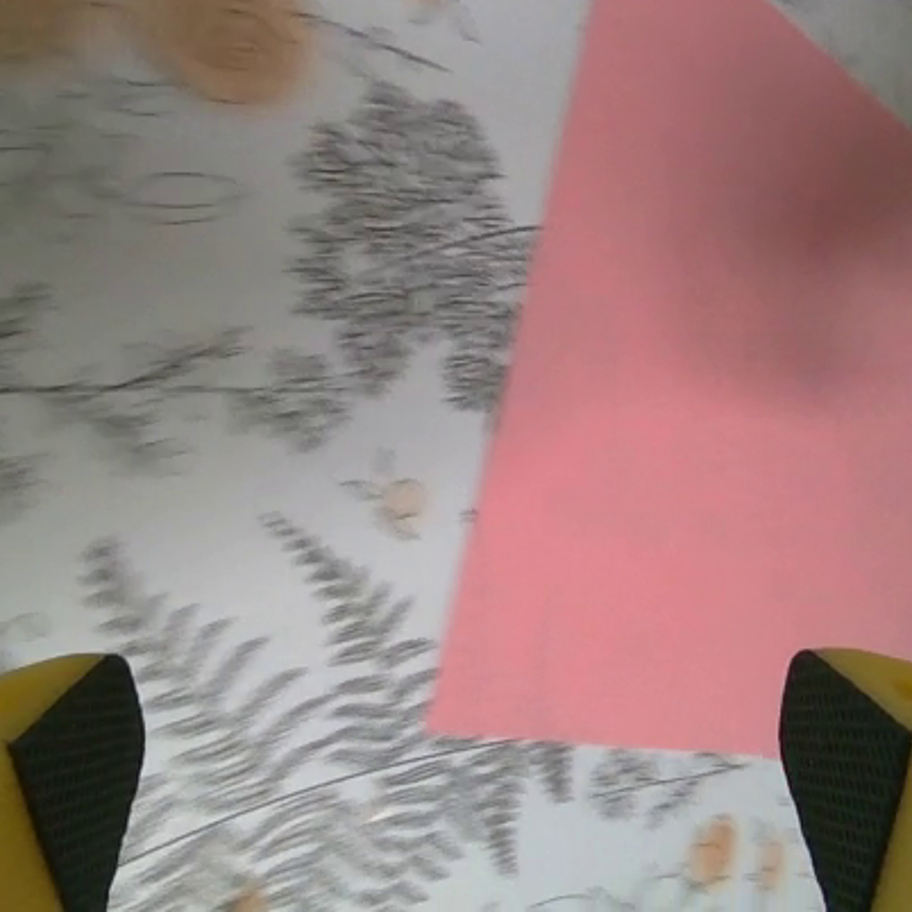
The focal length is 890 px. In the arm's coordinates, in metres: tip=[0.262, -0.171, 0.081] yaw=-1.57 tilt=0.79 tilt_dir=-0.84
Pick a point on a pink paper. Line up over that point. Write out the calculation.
Pink paper: pixel (715, 468)
Where the gripper would land: (216, 592)
Error right in the picture ≈ 0.133 m
Error up in the picture ≈ 0.014 m
Picture right, in the arm's axes = (cos(yaw), sin(yaw)) = (cos(-1.57), sin(-1.57)) = (0.001, -1.000)
Picture up, in the arm's axes = (-sin(yaw), cos(yaw)) = (1.000, 0.001)
Move = error right × picture right + error up × picture up = 0.133 × (0.001, -1.000) + 0.014 × (1.000, 0.001) = (0.014, -0.133) m
Goal = tip + move = (0.262, -0.171) + (0.014, -0.133) = (0.276, -0.304) m
Length of the move = √(0.014² + (-0.133)²) = 0.134 m
Lined up before the move (within 0.02 m)? 0.134 ≥ 0.02, so no
